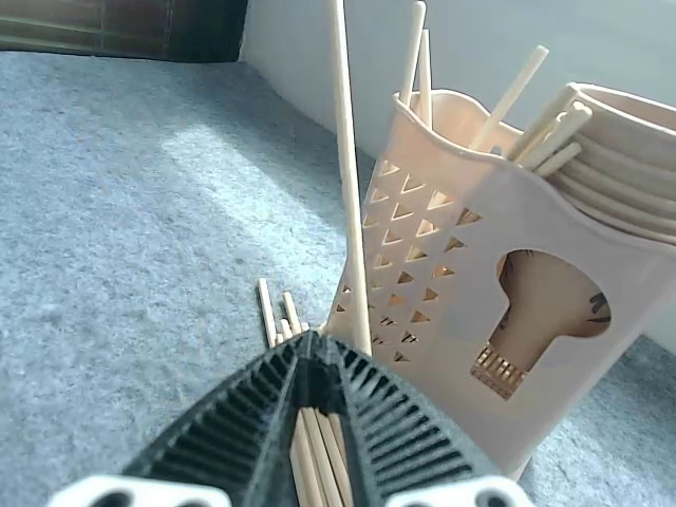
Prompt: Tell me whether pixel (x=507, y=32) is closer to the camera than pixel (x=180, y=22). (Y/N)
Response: Y

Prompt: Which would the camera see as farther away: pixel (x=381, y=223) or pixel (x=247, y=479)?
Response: The farther one is pixel (x=381, y=223).

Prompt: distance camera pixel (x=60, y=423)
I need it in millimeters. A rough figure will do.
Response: Roughly 215 millimetres from the viewpoint.

